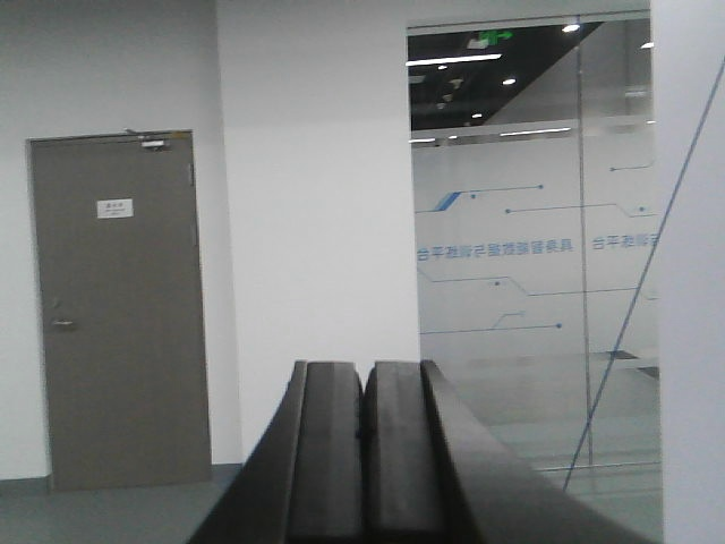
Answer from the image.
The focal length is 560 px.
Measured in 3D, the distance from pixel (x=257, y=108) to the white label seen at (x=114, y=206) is 3.7 ft.
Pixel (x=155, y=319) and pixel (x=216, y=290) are 1.4 ft apart.
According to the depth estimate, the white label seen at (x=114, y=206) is 11.5 ft from the camera.
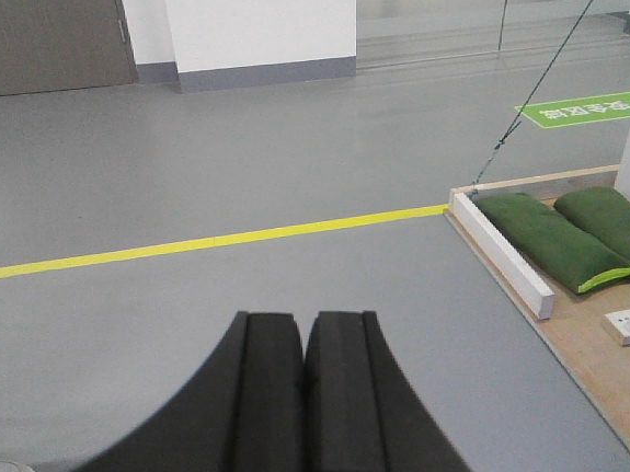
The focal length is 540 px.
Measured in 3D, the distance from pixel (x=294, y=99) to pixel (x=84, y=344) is 5.6 ft.
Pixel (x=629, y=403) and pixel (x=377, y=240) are 2.5 ft apart.
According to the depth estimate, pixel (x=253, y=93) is 9.1 ft from the camera.
